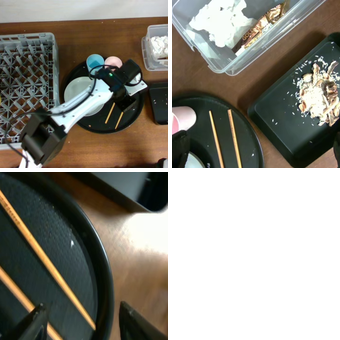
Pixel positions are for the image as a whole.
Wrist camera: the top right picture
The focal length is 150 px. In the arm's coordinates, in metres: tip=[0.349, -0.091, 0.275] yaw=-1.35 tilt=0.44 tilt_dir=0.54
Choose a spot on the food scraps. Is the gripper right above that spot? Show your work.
Food scraps: at (320, 98)
Spot straight below the gripper: (277, 96)
Error right in the image ≈ 0.098 m
Error up in the image ≈ -0.002 m
Image right, in the arm's axes = (cos(yaw), sin(yaw)) = (cos(-1.35), sin(-1.35)) = (0.219, -0.976)
Image up, in the arm's axes = (-sin(yaw), cos(yaw)) = (0.976, 0.219)
Move = error right × image right + error up × image up = 0.098 × (0.219, -0.976) + (-0.002) × (0.976, 0.219) = (0.020, -0.096) m
Goal = tip + move = (0.349, -0.091) + (0.020, -0.096) = (0.369, -0.187) m
Distance to move = √(0.020² + (-0.096)²) = 0.098 m
Lined up (within 0.02 m)? 0.098 ≥ 0.02, so no
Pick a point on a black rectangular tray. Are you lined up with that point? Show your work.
Black rectangular tray: at (267, 116)
Spot straight below the gripper: (277, 96)
Error right in the image ≈ -0.027 m
Error up in the image ≈ -0.052 m
Image right, in the arm's axes = (cos(yaw), sin(yaw)) = (cos(-1.35), sin(-1.35)) = (0.219, -0.976)
Image up, in the arm's axes = (-sin(yaw), cos(yaw)) = (0.976, 0.219)
Move = error right × image right + error up × image up = -0.027 × (0.219, -0.976) + (-0.052) × (0.976, 0.219) = (-0.057, 0.015) m
Goal = tip + move = (0.349, -0.091) + (-0.057, 0.015) = (0.292, -0.076) m
Distance to move = √((-0.057)² + 0.015²) = 0.059 m
Lined up (within 0.02 m)? 0.059 ≥ 0.02, so no
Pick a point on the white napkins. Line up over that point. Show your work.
White napkins: at (222, 21)
Spot straight below the gripper: (277, 96)
Error right in the image ≈ -0.124 m
Error up in the image ≈ 0.172 m
Image right, in the arm's axes = (cos(yaw), sin(yaw)) = (cos(-1.35), sin(-1.35)) = (0.219, -0.976)
Image up, in the arm's axes = (-sin(yaw), cos(yaw)) = (0.976, 0.219)
Move = error right × image right + error up × image up = -0.124 × (0.219, -0.976) + 0.172 × (0.976, 0.219) = (0.141, 0.159) m
Goal = tip + move = (0.349, -0.091) + (0.141, 0.159) = (0.490, 0.068) m
Distance to move = √(0.141² + 0.159²) = 0.213 m
Already lined up (within 0.02 m)? 0.213 ≥ 0.02, so no
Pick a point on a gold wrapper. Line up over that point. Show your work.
Gold wrapper: at (262, 25)
Spot straight below the gripper: (277, 96)
Error right in the image ≈ -0.035 m
Error up in the image ≈ 0.160 m
Image right, in the arm's axes = (cos(yaw), sin(yaw)) = (cos(-1.35), sin(-1.35)) = (0.219, -0.976)
Image up, in the arm's axes = (-sin(yaw), cos(yaw)) = (0.976, 0.219)
Move = error right × image right + error up × image up = -0.035 × (0.219, -0.976) + 0.160 × (0.976, 0.219) = (0.148, 0.069) m
Goal = tip + move = (0.349, -0.091) + (0.148, 0.069) = (0.497, -0.022) m
Distance to move = √(0.148² + 0.069²) = 0.163 m
Already lined up (within 0.02 m)? 0.163 ≥ 0.02, so no
